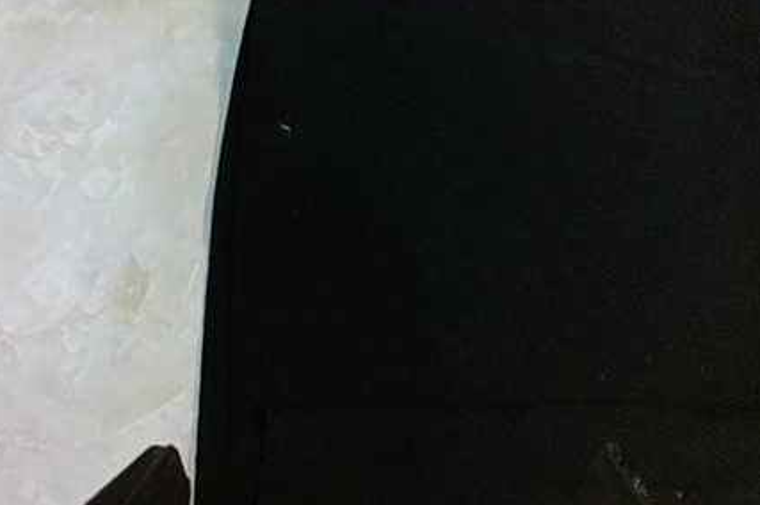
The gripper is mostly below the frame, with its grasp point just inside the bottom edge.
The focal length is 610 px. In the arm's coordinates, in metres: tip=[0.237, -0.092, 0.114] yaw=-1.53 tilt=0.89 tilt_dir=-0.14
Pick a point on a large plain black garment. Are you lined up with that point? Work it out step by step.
Large plain black garment: pixel (549, 162)
Spot straight below the gripper: (318, 459)
Offset right in the image ≈ 0.096 m
Offset up in the image ≈ 0.120 m
Image right, in the arm's axes = (cos(yaw), sin(yaw)) = (cos(-1.53), sin(-1.53)) = (0.041, -0.999)
Image up, in the arm's axes = (-sin(yaw), cos(yaw)) = (0.999, 0.041)
Move = offset right × image right + offset up × image up = 0.096 × (0.041, -0.999) + 0.120 × (0.999, 0.041) = (0.124, -0.091) m
Goal = tip + move = (0.237, -0.092) + (0.124, -0.091) = (0.361, -0.183) m
Length of the move = √(0.124² + (-0.091)²) = 0.154 m
Lined up (within 0.02 m)? 0.154 ≥ 0.02, so no
